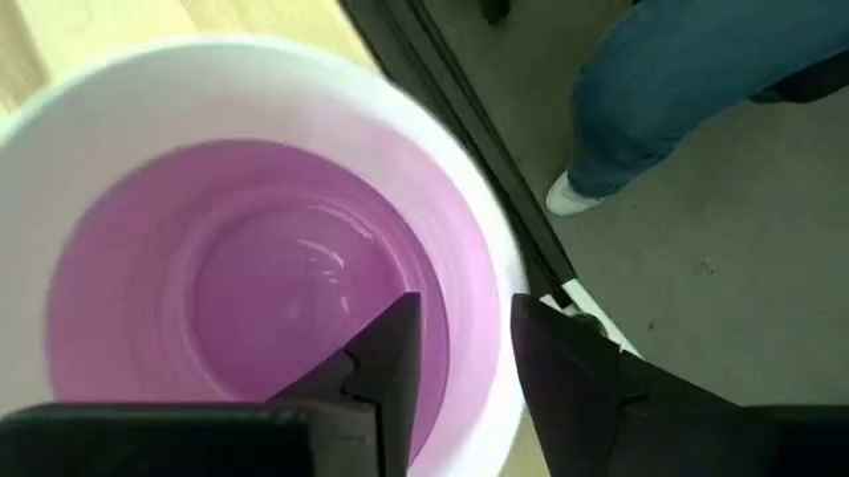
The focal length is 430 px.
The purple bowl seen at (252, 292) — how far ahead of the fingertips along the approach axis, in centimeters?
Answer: About 5.3 centimeters.
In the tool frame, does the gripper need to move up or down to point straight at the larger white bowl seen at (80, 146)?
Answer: The gripper should go up.
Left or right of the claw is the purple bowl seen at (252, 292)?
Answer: Looks like left.
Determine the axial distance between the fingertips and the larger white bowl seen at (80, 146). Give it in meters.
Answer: Approx. 0.025 meters.
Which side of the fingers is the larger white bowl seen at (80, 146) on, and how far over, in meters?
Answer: From here, 0.109 meters to the left.
